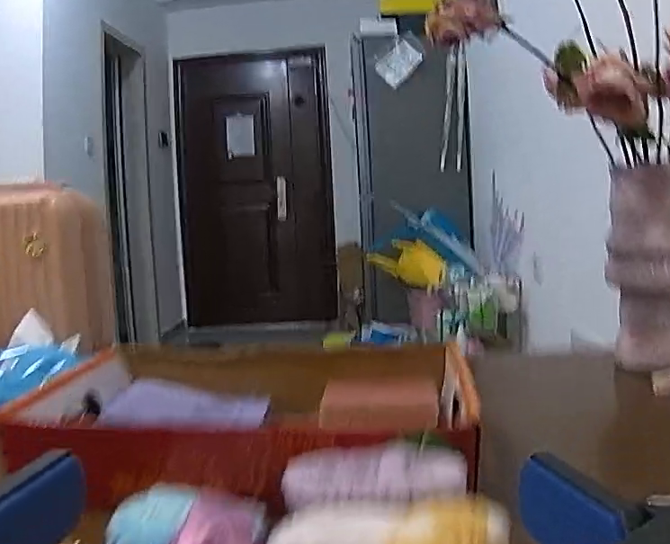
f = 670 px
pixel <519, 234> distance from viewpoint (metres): 2.3
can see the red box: Y
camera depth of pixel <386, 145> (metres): 3.2
